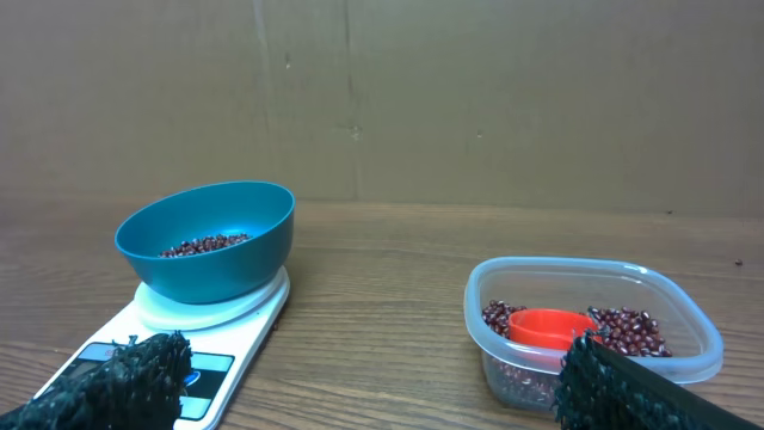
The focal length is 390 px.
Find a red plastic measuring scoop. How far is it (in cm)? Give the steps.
Position in the image: (542, 327)
Edge pixels: (509, 323), (584, 333)
Apparent size = √((584 − 509)² + (333 − 323)²) = 76 px
Actual size ≈ 5.5 cm
Distance = focal length × actual size ÷ apparent size = 390 × 5.5 ÷ 76 = 28.2 cm
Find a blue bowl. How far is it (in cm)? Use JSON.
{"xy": [247, 207], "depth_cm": 46.0}
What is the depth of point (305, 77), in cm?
59.4
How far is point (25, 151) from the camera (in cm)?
75.9
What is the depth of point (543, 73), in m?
0.53
